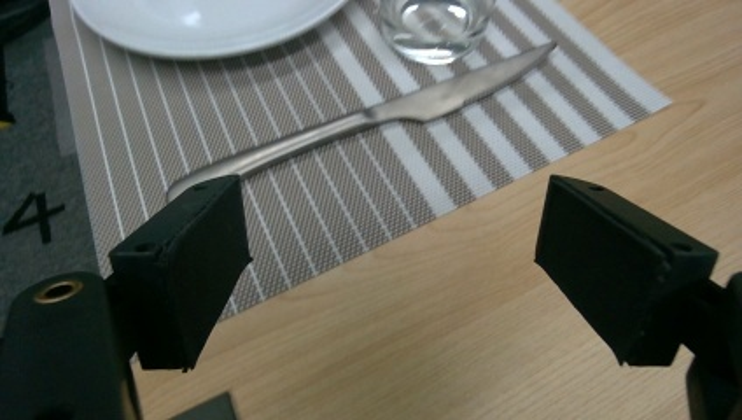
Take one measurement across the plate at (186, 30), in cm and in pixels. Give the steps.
True size ~ 12.8 cm
Edges: (91, 29), (308, 29)
Apparent size = 308 - 91 = 217 px
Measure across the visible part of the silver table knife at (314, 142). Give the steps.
True size ~ 21.6 cm
Edges: (166, 195), (538, 64)
Apparent size = sqrt((538 - 166)**2 + (195 - 64)**2) = 394 px
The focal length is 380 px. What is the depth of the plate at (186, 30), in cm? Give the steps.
Distance from the camera = focal length * true size / apparent size = 380 * 12.8 / 217 = 22.4 cm
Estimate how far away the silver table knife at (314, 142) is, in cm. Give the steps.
Distance from the camera = focal length * true size / apparent size = 380 * 21.6 / 394 = 20.8 cm
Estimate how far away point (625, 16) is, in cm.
24.2
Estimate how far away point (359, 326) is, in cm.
16.3
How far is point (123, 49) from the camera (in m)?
0.238
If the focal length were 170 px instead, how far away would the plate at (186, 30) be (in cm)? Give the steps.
Distance from the camera = focal length * true size / apparent size = 170 * 12.8 / 217 = 10.0 cm
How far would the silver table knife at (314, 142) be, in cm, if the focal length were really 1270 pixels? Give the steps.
Distance from the camera = focal length * true size / apparent size = 1270 * 21.6 / 394 = 69.6 cm
